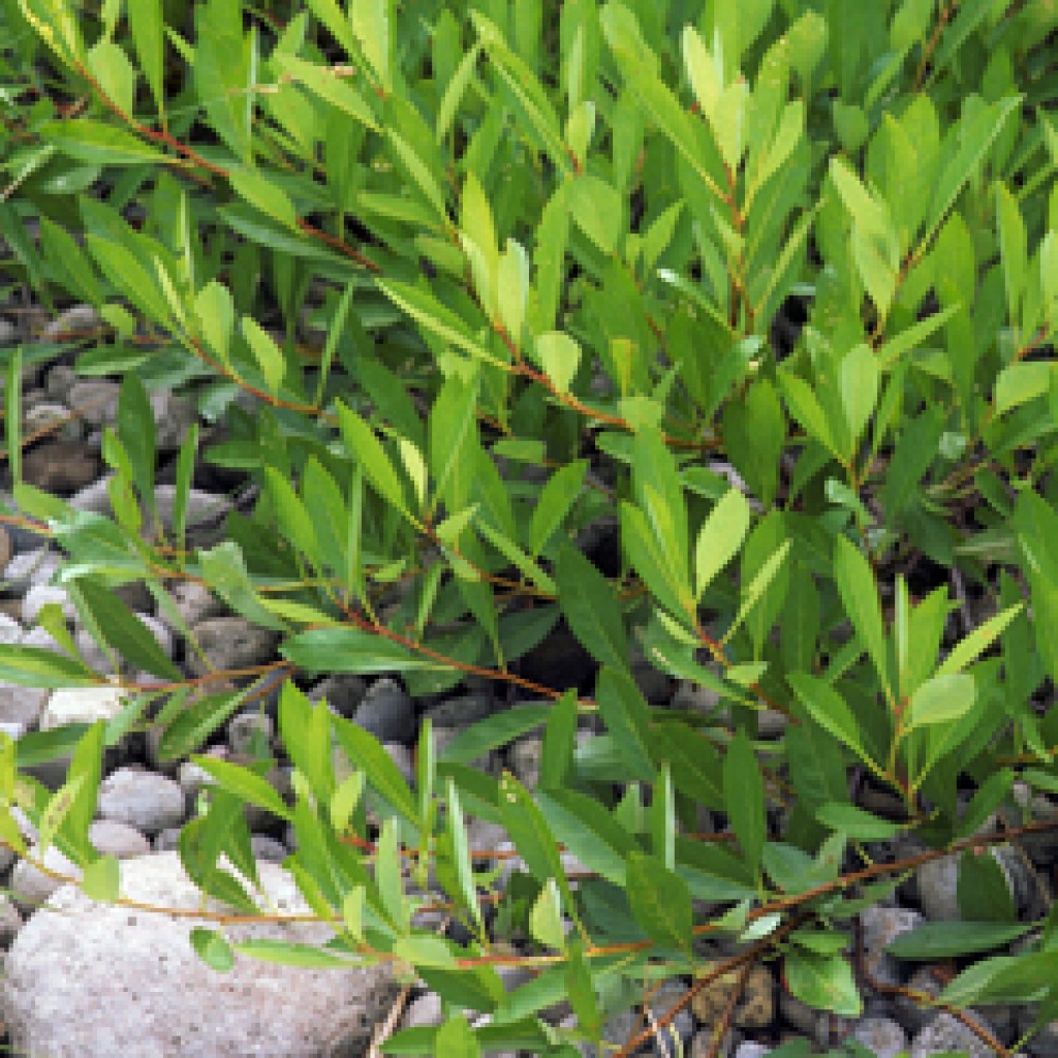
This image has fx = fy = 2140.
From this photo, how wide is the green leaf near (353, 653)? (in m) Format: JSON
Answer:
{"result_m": 0.014}
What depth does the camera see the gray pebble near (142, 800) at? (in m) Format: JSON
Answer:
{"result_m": 0.786}
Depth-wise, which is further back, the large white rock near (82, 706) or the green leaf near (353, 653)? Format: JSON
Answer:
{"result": "large white rock"}
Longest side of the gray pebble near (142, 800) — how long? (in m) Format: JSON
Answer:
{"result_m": 0.032}
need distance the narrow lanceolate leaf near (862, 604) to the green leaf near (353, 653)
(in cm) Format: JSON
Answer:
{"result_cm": 17.6}
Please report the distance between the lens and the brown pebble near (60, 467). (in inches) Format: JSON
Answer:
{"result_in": 36.6}
